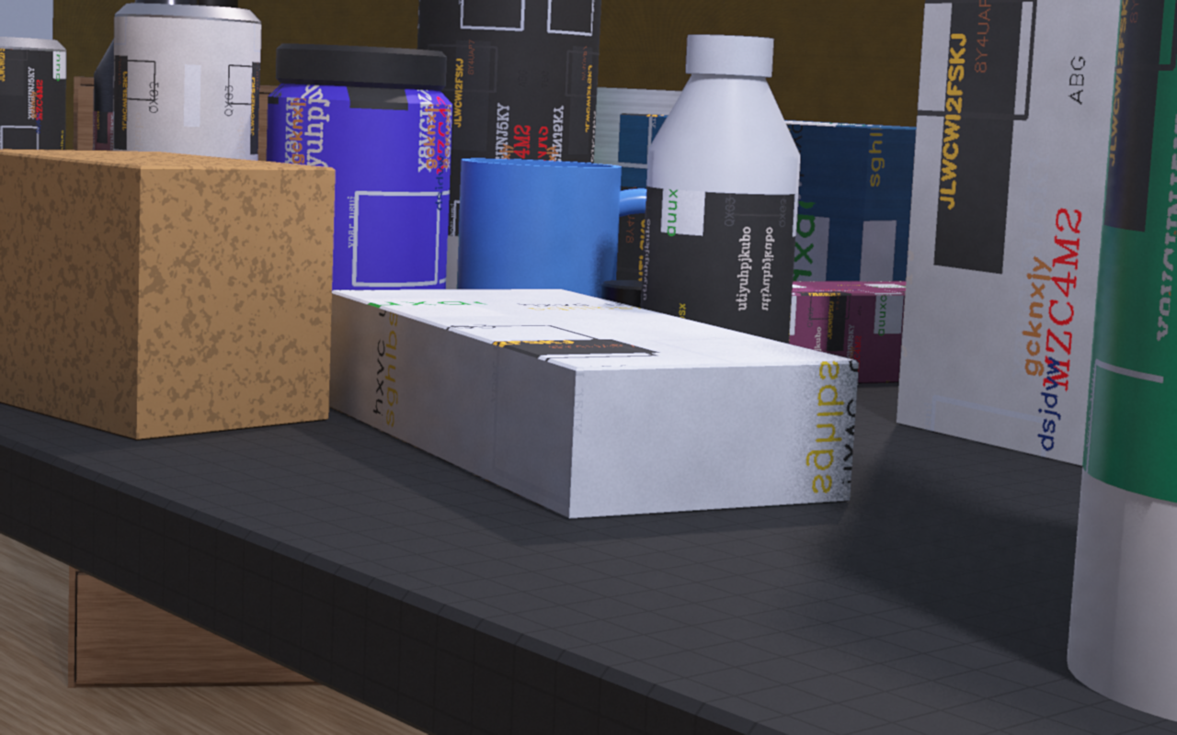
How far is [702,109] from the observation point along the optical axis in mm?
673

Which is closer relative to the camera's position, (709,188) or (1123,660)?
(1123,660)

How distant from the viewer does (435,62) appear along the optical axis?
0.743 m

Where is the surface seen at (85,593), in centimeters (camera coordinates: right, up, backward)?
(-61.4, -27.5, -239.7)

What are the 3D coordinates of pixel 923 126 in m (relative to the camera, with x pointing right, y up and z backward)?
(0.114, 0.082, -0.667)

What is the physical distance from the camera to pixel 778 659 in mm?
387

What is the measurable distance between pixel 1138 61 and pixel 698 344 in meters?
0.213

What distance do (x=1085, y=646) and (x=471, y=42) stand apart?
0.592 meters

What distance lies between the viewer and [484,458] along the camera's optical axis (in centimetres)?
55.1

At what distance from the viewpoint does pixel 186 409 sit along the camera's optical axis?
0.598 meters

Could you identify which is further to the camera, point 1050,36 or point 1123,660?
point 1050,36

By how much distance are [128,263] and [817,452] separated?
0.694 ft

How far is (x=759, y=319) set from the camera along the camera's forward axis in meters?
0.677

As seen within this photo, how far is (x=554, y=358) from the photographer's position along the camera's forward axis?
514 mm

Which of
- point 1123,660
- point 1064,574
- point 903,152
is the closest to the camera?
point 1123,660

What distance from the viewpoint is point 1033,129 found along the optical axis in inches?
24.67

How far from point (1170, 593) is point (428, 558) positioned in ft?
0.572

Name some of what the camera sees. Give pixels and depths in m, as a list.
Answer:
- bottle (723, 196): 0.667 m
